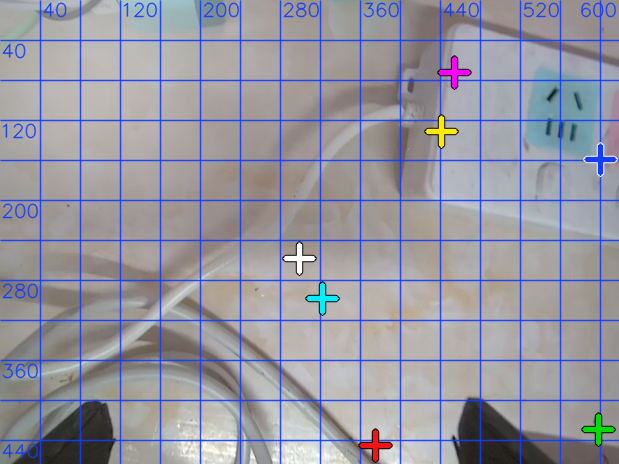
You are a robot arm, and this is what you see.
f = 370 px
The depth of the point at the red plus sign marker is 0.20 metres.
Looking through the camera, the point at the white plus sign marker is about 0.19 metres away.
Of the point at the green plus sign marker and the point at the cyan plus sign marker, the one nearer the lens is the point at the cyan plus sign marker.
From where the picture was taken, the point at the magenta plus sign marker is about 0.17 metres away.
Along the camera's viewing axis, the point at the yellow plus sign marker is 0.17 metres out.
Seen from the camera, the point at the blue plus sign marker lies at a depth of 0.18 metres.
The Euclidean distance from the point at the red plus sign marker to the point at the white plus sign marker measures 0.10 metres.
